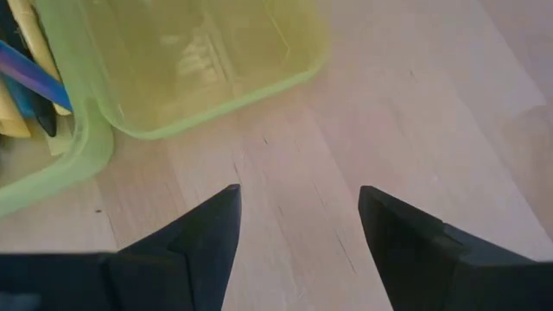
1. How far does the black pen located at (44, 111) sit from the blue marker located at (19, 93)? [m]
0.019
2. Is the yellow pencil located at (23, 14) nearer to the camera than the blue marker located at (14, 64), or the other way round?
blue marker
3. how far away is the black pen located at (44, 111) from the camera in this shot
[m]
0.179
